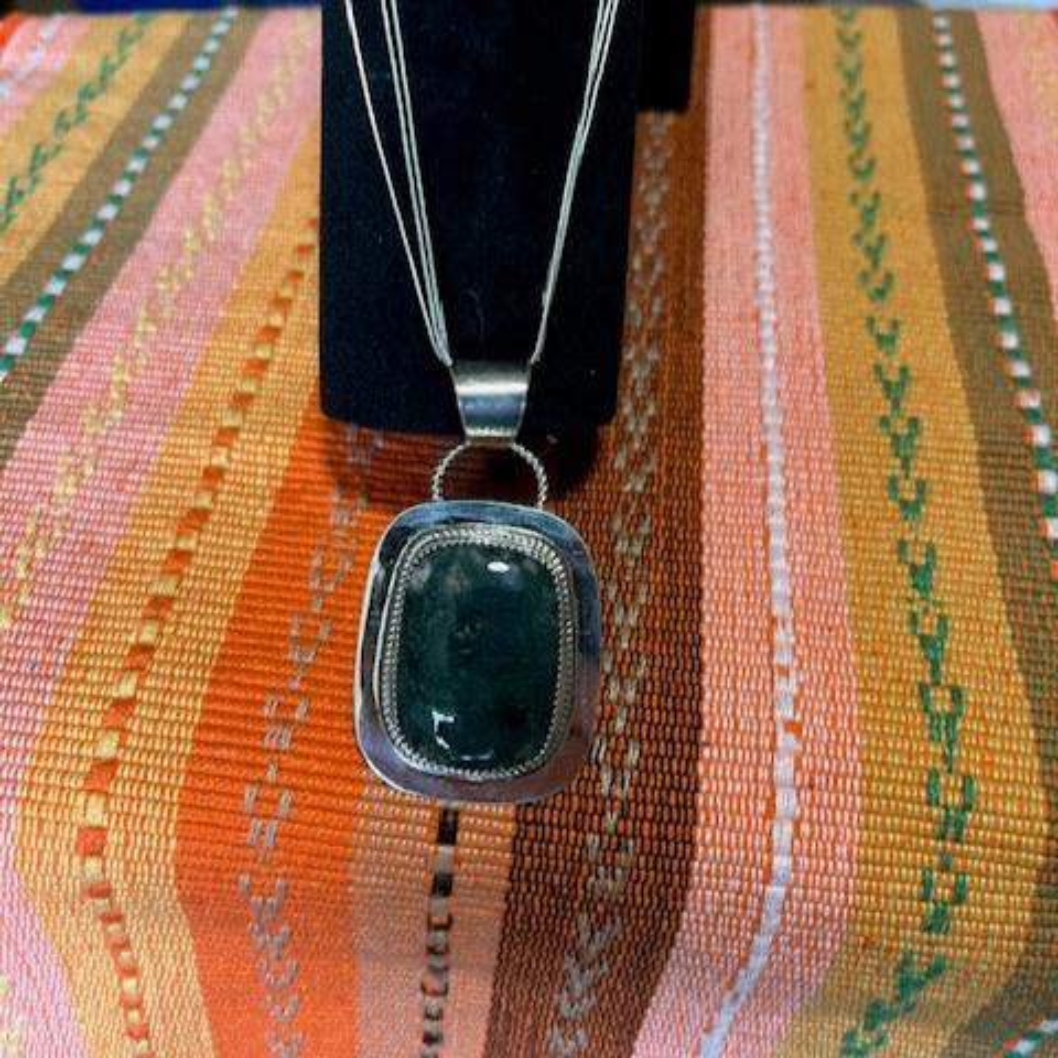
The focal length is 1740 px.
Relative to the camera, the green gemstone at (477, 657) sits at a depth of 237 millimetres.
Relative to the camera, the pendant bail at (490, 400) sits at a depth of 250 millimetres.
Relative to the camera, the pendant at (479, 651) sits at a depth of 237 millimetres.
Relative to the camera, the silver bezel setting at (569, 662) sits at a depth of 238 millimetres.
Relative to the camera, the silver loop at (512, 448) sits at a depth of 256 millimetres.
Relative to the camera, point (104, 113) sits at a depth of 319 millimetres.
